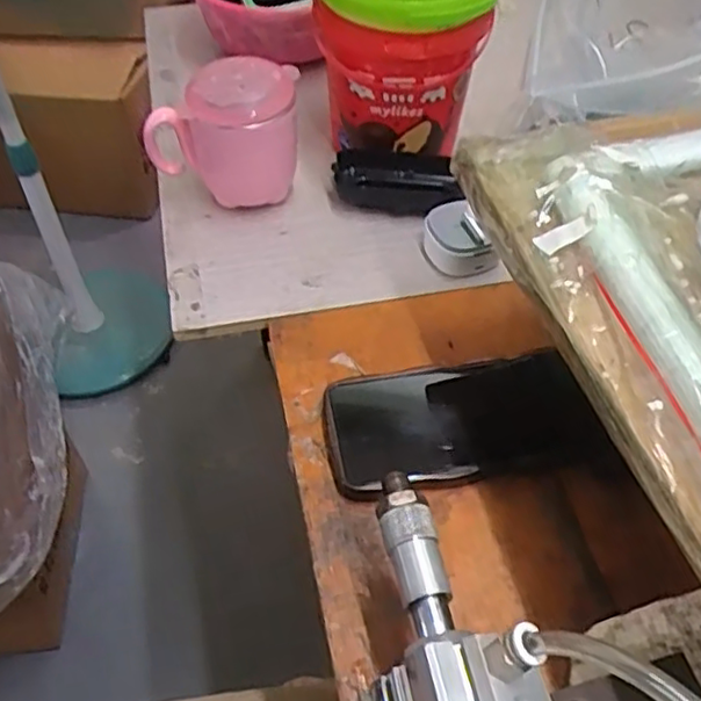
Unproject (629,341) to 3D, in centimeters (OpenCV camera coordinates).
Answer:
(11.4, -0.4, 29.2)

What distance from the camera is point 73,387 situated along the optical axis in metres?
1.346

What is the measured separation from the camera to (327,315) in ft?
1.637

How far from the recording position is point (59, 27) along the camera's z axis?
130.1cm

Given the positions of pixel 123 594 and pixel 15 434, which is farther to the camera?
pixel 123 594

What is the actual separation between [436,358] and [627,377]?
196 millimetres

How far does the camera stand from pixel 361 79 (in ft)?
1.729

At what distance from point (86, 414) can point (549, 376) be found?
1088 mm

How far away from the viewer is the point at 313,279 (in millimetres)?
520

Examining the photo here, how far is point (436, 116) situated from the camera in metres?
0.562

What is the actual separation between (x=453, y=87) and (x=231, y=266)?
21.5 centimetres

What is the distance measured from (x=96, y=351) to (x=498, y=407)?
1121 mm

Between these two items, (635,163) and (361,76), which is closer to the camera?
(635,163)

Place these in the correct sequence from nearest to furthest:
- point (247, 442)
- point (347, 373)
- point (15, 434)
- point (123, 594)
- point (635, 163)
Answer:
1. point (635, 163)
2. point (347, 373)
3. point (15, 434)
4. point (123, 594)
5. point (247, 442)

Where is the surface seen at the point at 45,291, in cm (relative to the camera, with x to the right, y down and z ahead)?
(-41.3, -7.9, 97.5)

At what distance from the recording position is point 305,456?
42.5cm

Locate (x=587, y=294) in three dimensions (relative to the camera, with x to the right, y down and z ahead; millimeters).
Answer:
(104, -25, 315)

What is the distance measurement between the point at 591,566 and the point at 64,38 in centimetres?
139.8

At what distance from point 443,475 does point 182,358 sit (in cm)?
100.2

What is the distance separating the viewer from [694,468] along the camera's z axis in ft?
0.830

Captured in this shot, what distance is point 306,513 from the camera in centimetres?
39.8

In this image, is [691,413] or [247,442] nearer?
[691,413]

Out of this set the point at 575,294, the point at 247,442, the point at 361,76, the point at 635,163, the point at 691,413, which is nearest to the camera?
the point at 691,413
